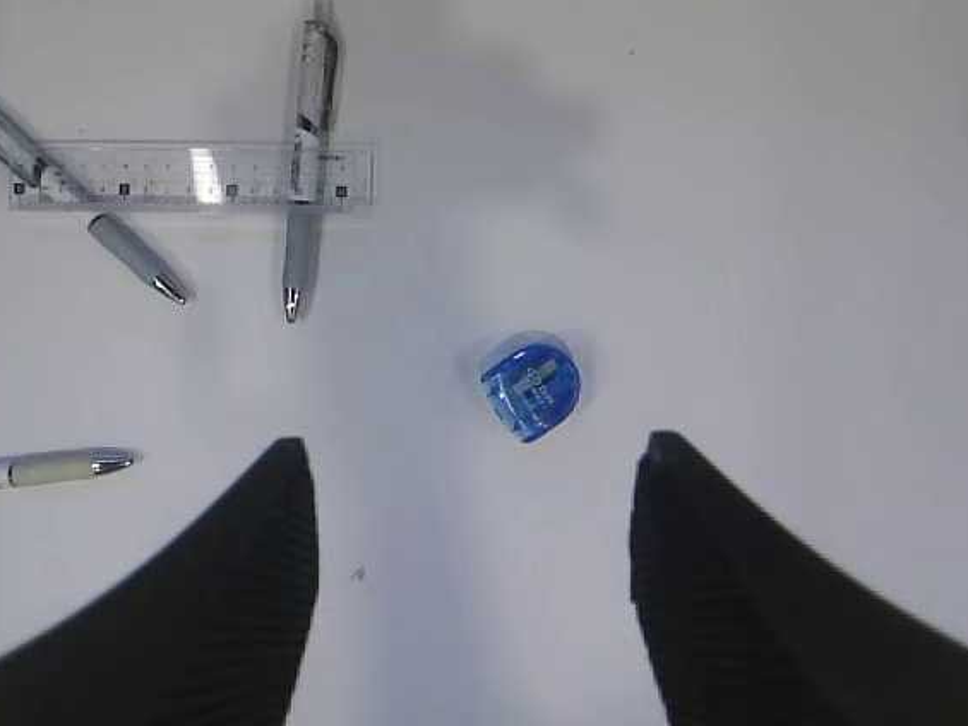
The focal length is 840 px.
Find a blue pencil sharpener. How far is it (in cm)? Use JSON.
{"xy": [531, 387], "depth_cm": 36.2}
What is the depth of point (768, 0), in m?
0.379
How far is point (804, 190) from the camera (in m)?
0.373
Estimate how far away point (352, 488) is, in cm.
38.2
